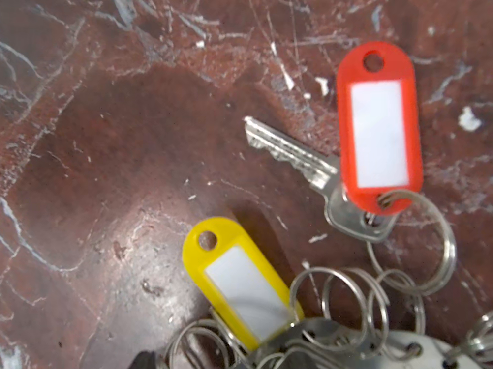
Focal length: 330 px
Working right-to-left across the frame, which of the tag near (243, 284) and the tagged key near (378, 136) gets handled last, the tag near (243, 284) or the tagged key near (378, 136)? The tag.
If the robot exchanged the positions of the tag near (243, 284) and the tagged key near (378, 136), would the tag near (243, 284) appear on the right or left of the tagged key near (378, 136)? Right.
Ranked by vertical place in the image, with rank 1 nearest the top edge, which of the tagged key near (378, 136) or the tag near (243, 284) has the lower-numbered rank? The tagged key.
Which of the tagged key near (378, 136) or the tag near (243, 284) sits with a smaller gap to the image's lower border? The tag.
